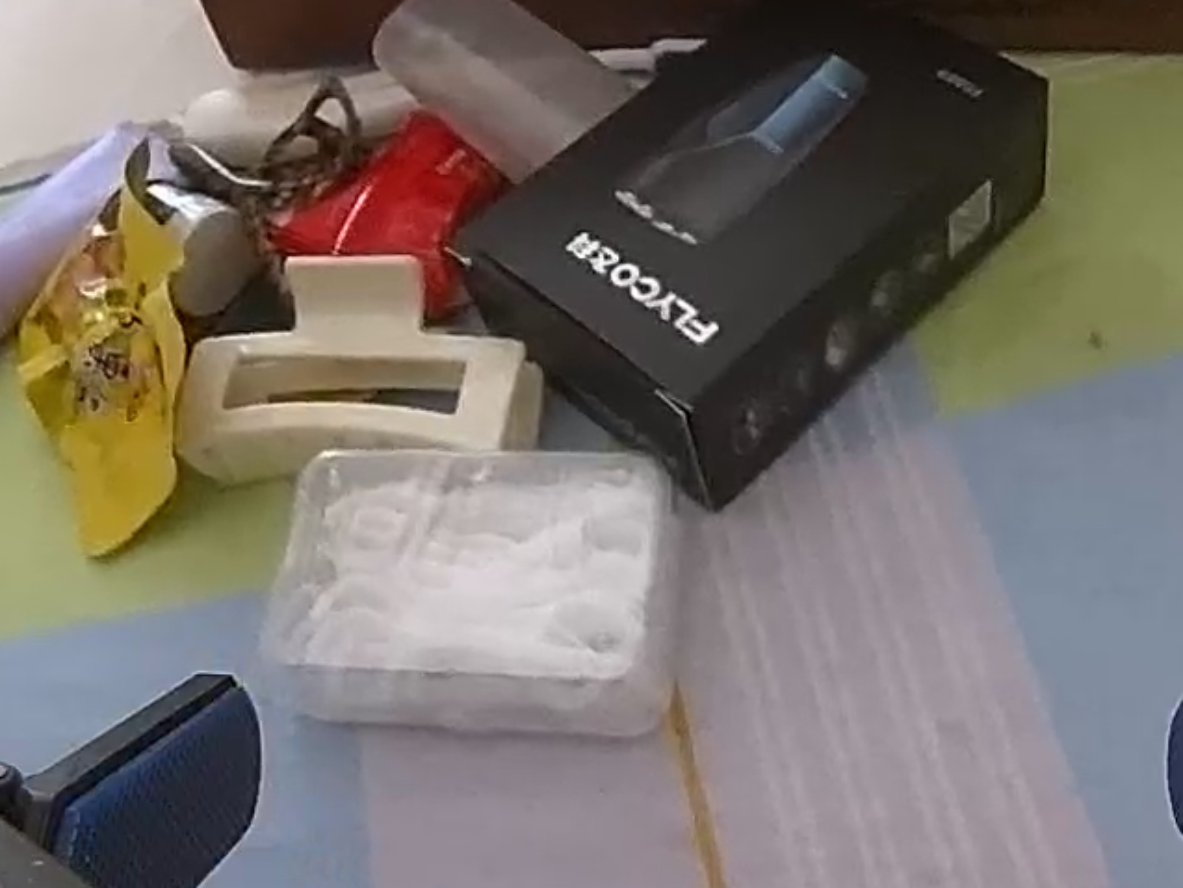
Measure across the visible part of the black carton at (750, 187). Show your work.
Actual size: about 8.8 cm
Edge pixels: (650, 83), (895, 337)
Size in pixels = sqrt((895 - 650)^2 + (337 - 83)^2) = 353 px
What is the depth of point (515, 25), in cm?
37.2
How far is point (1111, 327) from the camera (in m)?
0.339
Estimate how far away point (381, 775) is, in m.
0.289
